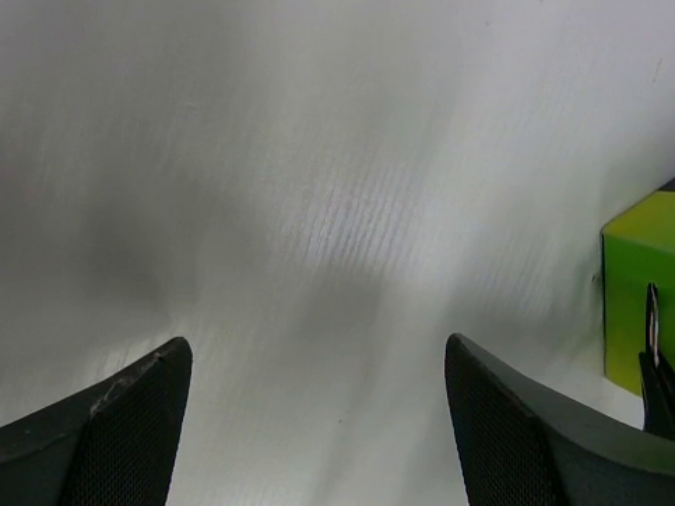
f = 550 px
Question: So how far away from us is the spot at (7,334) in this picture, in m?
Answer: 0.133 meters.

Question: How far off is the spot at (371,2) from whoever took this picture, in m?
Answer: 0.162 meters.

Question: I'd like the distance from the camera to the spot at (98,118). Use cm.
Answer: 13.1 centimeters.

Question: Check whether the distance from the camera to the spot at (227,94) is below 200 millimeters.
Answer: Yep.

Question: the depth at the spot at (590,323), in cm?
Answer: 27.9 centimeters.

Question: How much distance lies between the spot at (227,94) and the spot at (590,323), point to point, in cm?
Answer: 21.9 centimeters.

